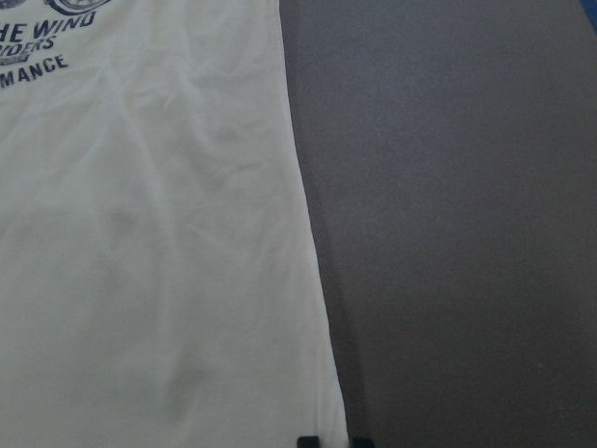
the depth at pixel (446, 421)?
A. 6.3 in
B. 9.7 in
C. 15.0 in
A
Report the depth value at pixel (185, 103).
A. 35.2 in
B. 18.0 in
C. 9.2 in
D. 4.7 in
C
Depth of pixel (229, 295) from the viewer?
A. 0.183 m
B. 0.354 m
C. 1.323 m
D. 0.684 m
A
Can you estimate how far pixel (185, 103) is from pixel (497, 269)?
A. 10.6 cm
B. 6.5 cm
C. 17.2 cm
C
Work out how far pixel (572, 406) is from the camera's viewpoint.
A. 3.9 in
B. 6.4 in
B
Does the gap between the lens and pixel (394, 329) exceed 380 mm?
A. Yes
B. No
B
